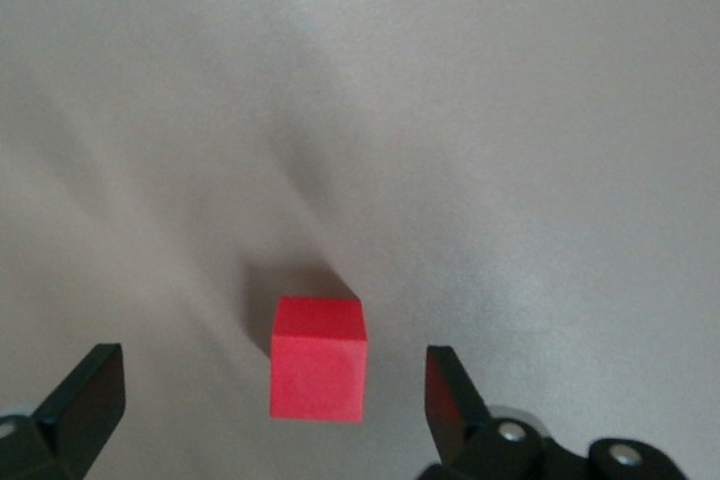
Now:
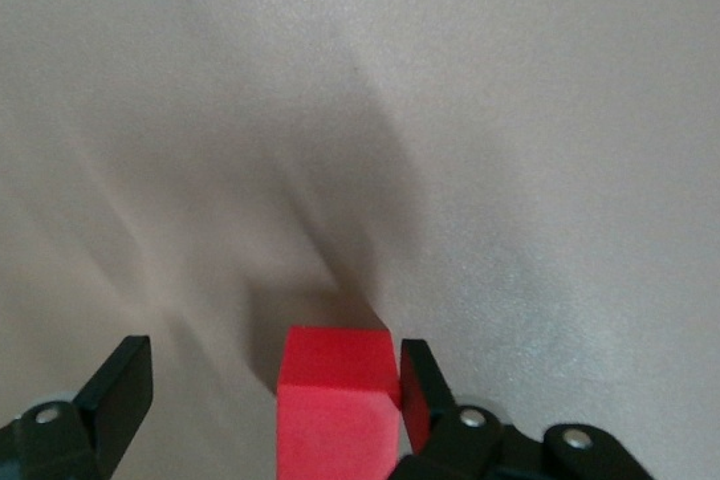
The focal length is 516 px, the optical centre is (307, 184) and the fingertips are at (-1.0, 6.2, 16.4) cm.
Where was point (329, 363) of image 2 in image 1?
[312, 322]
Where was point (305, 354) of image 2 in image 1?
[292, 315]
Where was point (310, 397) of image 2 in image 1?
[297, 346]
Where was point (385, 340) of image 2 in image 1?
[356, 305]
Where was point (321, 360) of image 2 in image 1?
[305, 319]
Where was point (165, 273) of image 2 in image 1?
[166, 252]
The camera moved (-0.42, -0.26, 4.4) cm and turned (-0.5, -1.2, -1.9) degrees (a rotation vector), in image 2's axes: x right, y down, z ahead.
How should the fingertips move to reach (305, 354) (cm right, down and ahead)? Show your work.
Same point in image 1: (292, 315)
Lens distortion: small
Corrected for the turn = (292, 315) rotated by (0.5, 1.2, 1.9) degrees = (299, 310)
Parallax in y = 310 - 354 = -44 px
Pixels from centre = 310 - 184 = 126 px
Depth = (focal length * move down - pixels from centre * move ahead) / parallax = (516 * (-0.26) - 126 * 4.4) / (-44) = (-134.16 - 554.4) / (-44) = -688.56 / (-44) = 15.6 cm
Right of the camera = (x - centre x) * depth / focal length = (305 - 307) * 15.6 / 516 = -0.1 cm
Down from the camera = (y - centre y) * depth / focal length = (354 - 184) * 15.6 / 516 = 5.1 cm
From the fingertips = (right, down, depth) - fingertips = (-0.1, 5.1, 15.6) - (-1.0, 6.2, 16.4) = (0.9, -1.1, -0.8) cm
Is that point where the fingertips would close? maybe
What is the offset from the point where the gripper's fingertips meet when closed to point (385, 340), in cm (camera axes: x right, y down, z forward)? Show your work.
Same point in image 1: (356, 305)
Lens distortion: small
Corrected for the turn = (356, 305) rotated by (0.5, 1.2, 1.9) degrees = (363, 302)
Parallax in y = 302 - 340 = -38 px
Pixels from centre = 302 - 184 = 118 px
Depth = (focal length * move down - pixels from centre * move ahead) / parallax = (516 * (-0.26) - 118 * 4.4) / (-38) = (-134.16 - 519.2) / (-38) = -653.36 / (-38) = 17.2 cm
Right of the camera = (x - centre x) * depth / focal length = (385 - 307) * 17.2 / 516 = 2.6 cm
Down from the camera = (y - centre y) * depth / focal length = (340 - 184) * 17.2 / 516 = 5.2 cm
From the fingertips = (right, down, depth) - fingertips = (2.6, 5.2, 17.2) - (-1.0, 6.2, 16.4) = (3.6, -1.0, 0.8) cm
Is that point where the fingertips would close? maybe
